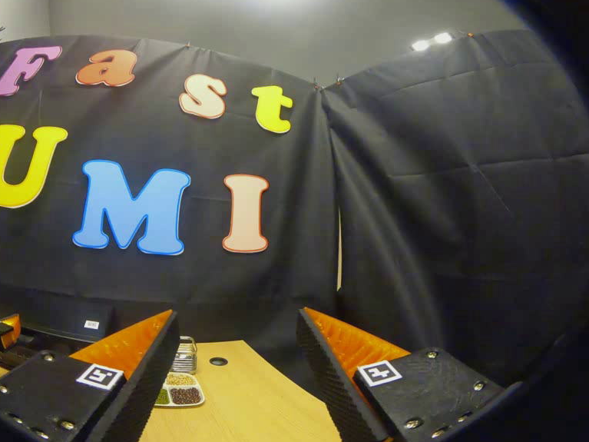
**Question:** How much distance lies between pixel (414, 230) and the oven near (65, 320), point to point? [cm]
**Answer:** 97.9 cm.

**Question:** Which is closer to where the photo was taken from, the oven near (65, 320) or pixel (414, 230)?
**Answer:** The oven near (65, 320).

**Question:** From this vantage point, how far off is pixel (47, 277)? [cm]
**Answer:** 43.9 cm.

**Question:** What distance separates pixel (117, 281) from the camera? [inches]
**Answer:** 22.2 in.

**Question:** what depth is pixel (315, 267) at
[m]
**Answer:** 0.911 m.

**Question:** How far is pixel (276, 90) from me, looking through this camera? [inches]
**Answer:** 39.4 in.

